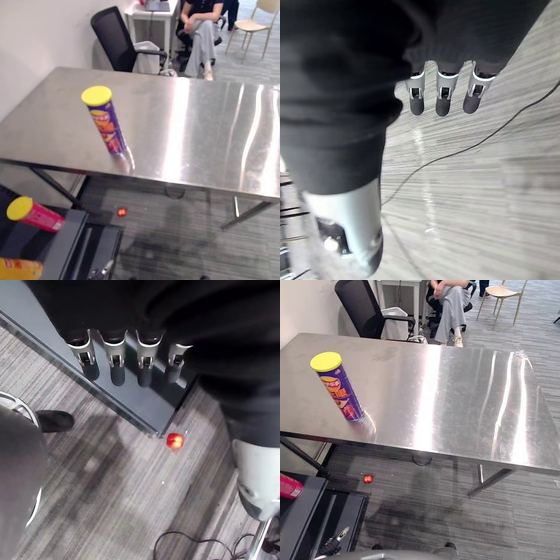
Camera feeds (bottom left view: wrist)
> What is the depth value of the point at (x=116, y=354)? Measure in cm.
14.0 centimetres
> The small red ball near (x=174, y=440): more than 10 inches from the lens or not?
yes
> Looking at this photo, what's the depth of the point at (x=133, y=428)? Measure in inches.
24.7 inches
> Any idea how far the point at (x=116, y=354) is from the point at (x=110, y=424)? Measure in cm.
47.0 centimetres
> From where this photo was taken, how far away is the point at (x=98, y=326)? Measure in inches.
3.4 inches
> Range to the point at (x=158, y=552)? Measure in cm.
62.2 centimetres
